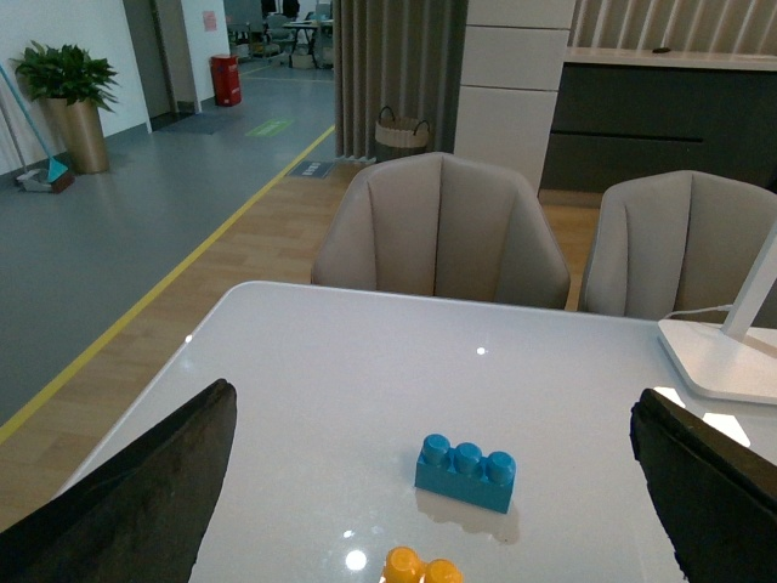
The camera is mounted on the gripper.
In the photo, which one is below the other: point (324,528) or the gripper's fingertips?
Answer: Point (324,528)
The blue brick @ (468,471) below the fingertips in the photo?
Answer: Yes
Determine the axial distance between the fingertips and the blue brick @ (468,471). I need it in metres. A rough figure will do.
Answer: Approx. 0.24 metres
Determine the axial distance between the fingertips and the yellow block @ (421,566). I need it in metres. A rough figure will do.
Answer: Approx. 0.14 metres
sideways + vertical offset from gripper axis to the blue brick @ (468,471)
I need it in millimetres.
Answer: Right by 68 millimetres; down by 300 millimetres
